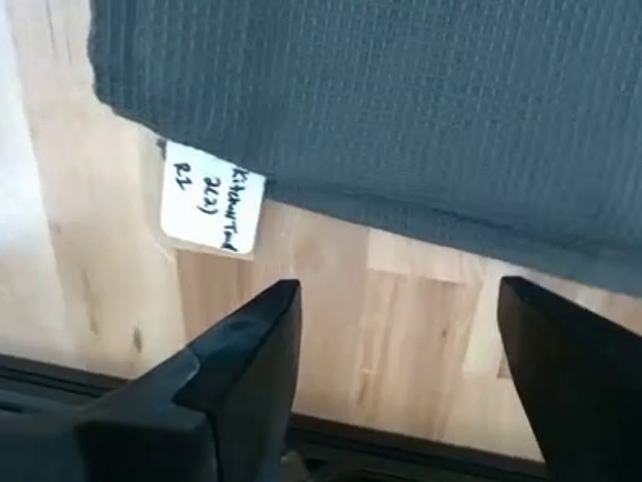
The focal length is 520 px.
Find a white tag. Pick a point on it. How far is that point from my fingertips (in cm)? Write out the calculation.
Where the fingertips would meet: at (406, 301), depth: about 10.9 cm
White tag: at (213, 190), depth: about 19.0 cm
Ahead = object depth - fingertip depth = 19.0 - 10.9 = 8.1 cm
Right of the fingertips: about -6.3 cm
Down from the fingertips: about -2.6 cm
Distance = sqrt(ahead^2 + right^2 + down^2) = sqrt(8.1^2 + (-6.3)^2 + (-2.6)^2) = 10.6 cm
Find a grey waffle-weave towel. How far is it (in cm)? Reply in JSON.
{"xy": [564, 98], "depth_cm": 14.9}
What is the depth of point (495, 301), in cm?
19.5
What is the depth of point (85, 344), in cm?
24.6
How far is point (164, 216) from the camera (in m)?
0.200
